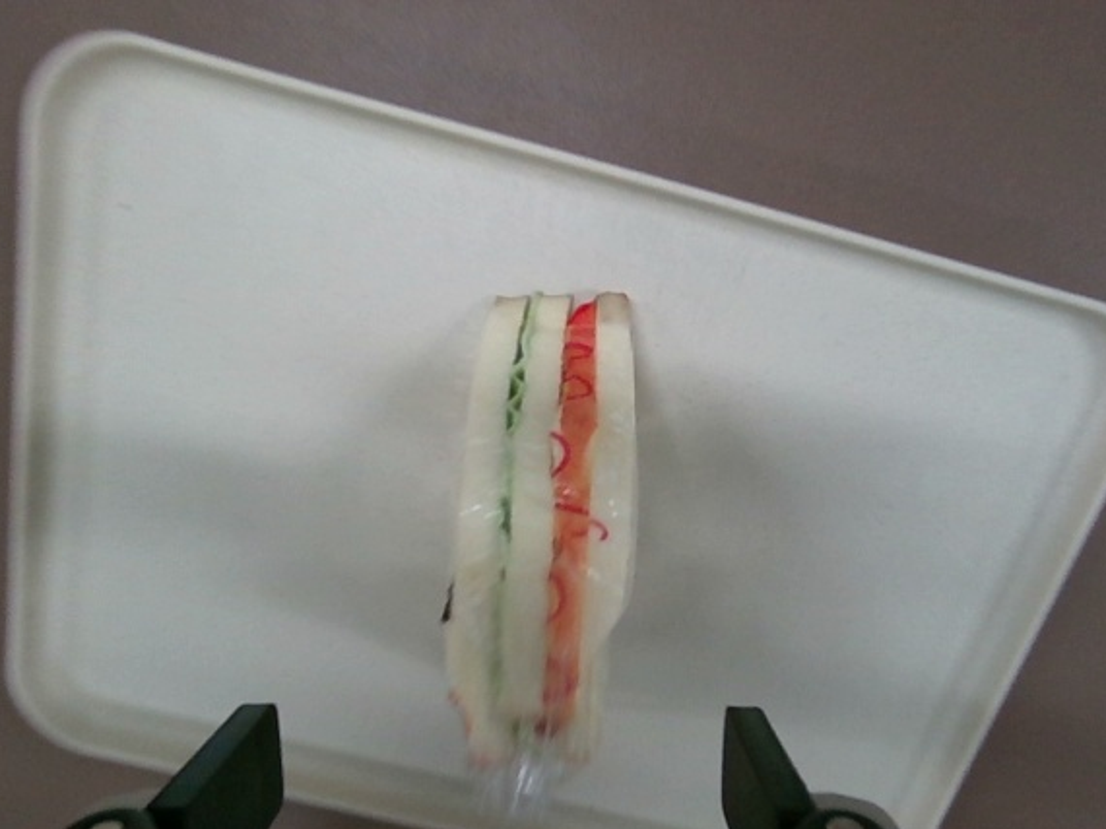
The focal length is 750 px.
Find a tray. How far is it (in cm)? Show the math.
Pixel: (231, 389)
Opposite edges: (13, 368), (1029, 647)
Size in the image = sqrt((1029 - 13)**2 + (647 - 368)**2) = 1054 px
Actual size ~ 38.6 cm
Depth = focal length * actual size / size in the image = 750 * 38.6 / 1054 = 27.5 cm
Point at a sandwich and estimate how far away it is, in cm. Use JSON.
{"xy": [542, 527], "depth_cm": 20.4}
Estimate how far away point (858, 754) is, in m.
0.305
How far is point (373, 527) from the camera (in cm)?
27.9
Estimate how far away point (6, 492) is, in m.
0.279
